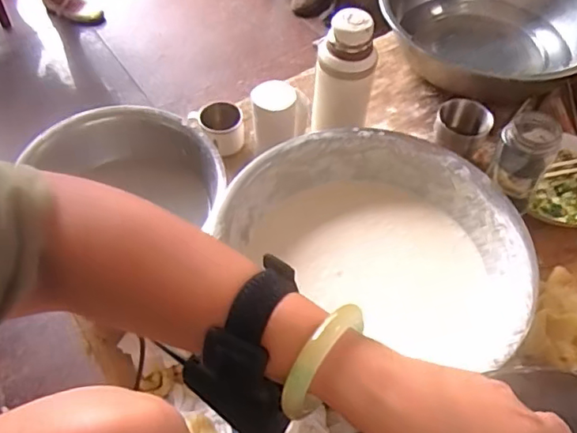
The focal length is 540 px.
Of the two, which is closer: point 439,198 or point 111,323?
point 111,323

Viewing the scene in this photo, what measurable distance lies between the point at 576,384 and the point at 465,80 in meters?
0.534

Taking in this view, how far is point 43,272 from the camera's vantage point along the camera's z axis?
1.009ft

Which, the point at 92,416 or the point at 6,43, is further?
the point at 6,43

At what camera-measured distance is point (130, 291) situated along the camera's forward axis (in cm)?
30.3

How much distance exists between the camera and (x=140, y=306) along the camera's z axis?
0.307 m

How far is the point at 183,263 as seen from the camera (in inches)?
11.40

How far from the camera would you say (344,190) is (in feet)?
2.416

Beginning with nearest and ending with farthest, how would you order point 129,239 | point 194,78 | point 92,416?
point 129,239 → point 92,416 → point 194,78

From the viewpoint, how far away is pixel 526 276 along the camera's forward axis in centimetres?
60.0

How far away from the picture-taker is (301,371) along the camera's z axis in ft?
0.870

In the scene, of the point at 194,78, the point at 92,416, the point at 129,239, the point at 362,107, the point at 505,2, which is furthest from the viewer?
the point at 194,78

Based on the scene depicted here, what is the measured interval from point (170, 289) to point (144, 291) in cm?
1.8

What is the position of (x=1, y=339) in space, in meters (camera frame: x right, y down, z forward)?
(-0.654, 0.281, 1.236)

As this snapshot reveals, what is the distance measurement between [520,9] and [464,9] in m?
0.107

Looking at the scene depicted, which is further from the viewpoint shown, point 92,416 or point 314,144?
point 314,144

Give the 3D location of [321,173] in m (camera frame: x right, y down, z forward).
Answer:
(0.044, -0.058, 0.733)

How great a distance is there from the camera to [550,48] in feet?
3.062

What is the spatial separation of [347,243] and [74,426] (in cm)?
40.2

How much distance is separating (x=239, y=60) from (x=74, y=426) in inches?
65.95

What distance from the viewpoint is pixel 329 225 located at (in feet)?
2.352

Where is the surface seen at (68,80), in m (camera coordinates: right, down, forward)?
(-0.783, -0.482, 1.925)

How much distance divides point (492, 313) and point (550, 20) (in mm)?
686
